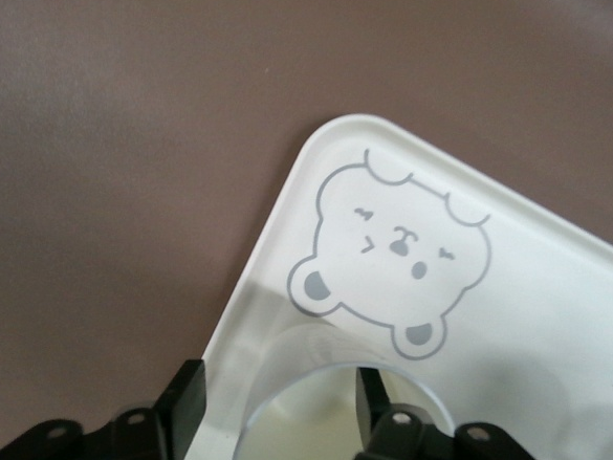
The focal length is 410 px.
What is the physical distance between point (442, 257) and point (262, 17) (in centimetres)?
15.1

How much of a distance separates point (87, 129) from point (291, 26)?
0.357 ft

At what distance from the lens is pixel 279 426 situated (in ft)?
0.628

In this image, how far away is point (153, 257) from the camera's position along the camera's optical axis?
0.194 meters

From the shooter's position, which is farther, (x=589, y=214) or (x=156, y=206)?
(x=589, y=214)

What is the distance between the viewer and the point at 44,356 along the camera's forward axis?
18.8 centimetres

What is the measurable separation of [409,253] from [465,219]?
36mm

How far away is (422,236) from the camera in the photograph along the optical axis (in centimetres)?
21.3

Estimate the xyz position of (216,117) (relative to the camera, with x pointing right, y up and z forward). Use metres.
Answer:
(-0.043, 0.054, 0.196)

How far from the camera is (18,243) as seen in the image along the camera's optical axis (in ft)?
0.606

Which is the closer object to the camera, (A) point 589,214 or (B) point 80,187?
(B) point 80,187

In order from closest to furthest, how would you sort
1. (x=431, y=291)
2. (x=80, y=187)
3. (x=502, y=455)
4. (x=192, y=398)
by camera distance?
(x=502, y=455)
(x=192, y=398)
(x=80, y=187)
(x=431, y=291)

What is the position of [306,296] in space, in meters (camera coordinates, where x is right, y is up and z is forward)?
(0.000, -0.033, 0.203)

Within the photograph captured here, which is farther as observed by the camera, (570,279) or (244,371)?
(570,279)

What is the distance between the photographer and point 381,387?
135 mm

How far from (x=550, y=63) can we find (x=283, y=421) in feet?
0.772

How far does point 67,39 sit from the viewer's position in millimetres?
186

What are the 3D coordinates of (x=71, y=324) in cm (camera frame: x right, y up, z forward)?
(-11.1, -4.5, 18.9)

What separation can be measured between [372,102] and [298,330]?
120mm

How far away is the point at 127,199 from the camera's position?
0.191 meters

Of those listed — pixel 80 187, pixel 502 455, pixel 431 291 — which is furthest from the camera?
pixel 431 291

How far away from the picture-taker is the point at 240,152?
0.198 meters

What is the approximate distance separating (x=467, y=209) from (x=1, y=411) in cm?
24.9
